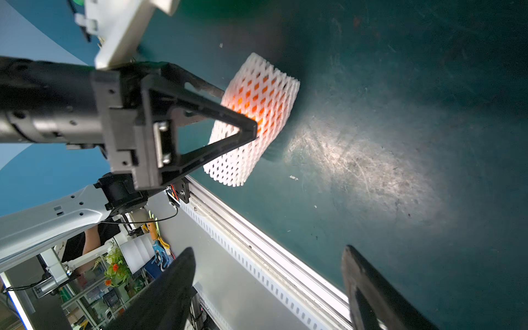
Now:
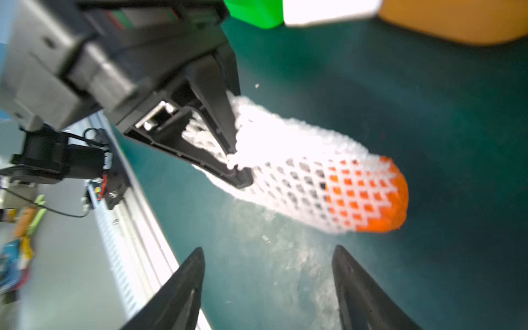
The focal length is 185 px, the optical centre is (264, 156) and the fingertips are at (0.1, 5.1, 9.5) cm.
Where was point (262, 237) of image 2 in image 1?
[290, 177]
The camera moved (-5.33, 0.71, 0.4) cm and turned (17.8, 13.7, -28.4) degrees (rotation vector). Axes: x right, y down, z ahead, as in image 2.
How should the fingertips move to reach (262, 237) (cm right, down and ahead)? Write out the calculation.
Same point in image 1: (290, 177)
Lens distortion: small
With the camera's turn undone = (290, 177) rotated by (-17.8, -13.7, 28.4) degrees = (218, 237)
Disparity in x = 218 - 262 = -44 px
Pixels from centre = 218 - 264 = -46 px
Depth = (focal length · move right - pixels from centre · move ahead) / disparity = (185 · (-5.33) - (-46) · 0.4) / (-44) = (-986.05 - (-18.4)) / (-44) = -967.65 / (-44) = 22.0 cm
Right of the camera ≈ -0.2 cm
Down from the camera ≈ 9.0 cm
Offset = (right, down, depth) - fingertips = (-0.2, 9.0, 22.0) - (0.1, 5.1, 9.5) = (-0.3, 3.9, 12.5) cm
Between the fingers? no
